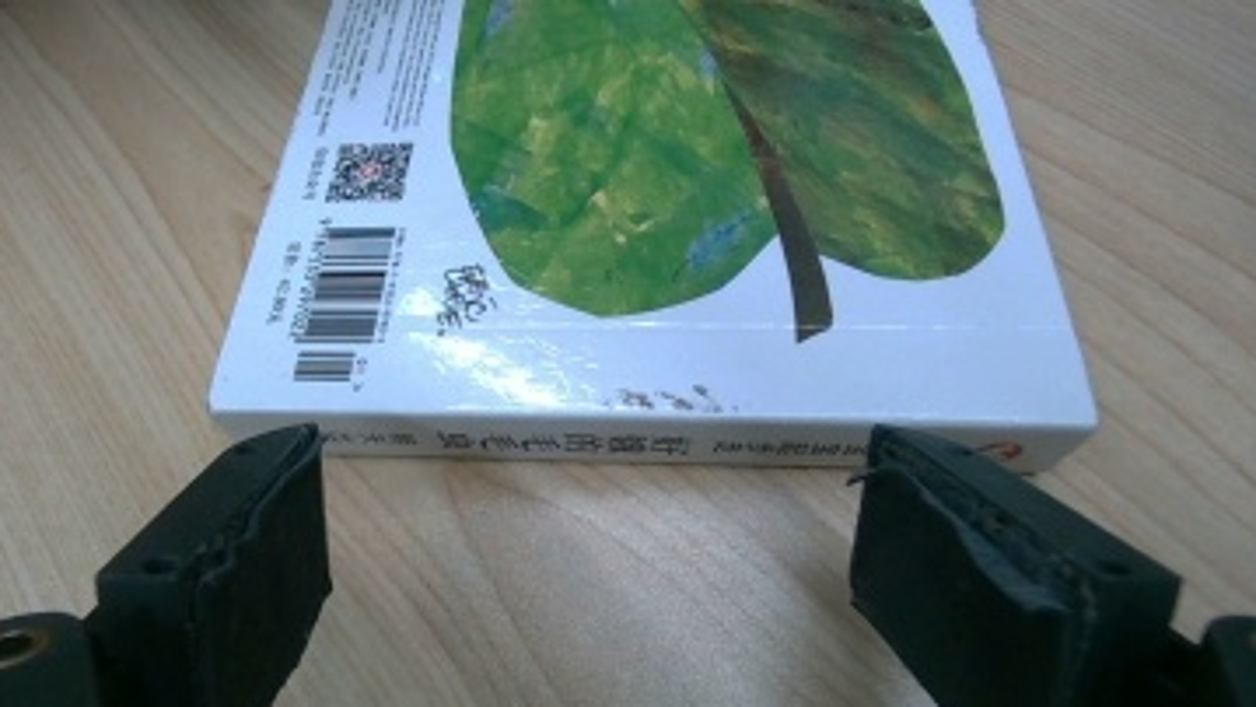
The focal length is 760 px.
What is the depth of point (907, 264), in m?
0.12
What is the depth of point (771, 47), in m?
0.14
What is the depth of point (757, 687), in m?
0.11
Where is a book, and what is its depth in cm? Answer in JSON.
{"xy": [648, 236], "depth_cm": 12.3}
